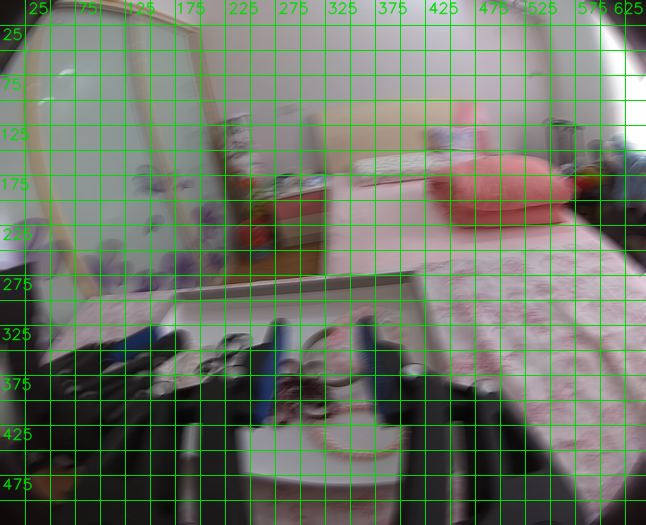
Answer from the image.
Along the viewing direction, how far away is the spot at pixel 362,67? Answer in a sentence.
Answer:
The spot at pixel 362,67 is at a depth of 1.55 m.
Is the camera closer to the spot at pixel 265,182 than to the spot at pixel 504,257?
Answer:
no
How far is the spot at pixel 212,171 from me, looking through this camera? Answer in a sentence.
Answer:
The spot at pixel 212,171 is at a depth of 1.82 m.
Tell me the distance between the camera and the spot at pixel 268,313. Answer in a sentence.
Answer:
The photo places the spot at pixel 268,313 at a depth of 0.29 m.
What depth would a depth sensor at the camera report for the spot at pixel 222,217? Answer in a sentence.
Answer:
Relative to the camera, the spot at pixel 222,217 sits at a depth of 1.95 m.
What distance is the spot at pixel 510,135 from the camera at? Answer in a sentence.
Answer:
Relative to the camera, the spot at pixel 510,135 sits at a depth of 1.67 m.
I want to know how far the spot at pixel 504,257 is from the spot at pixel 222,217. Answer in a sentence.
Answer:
The vector from the spot at pixel 504,257 to the spot at pixel 222,217 has a length of 2.02 m.
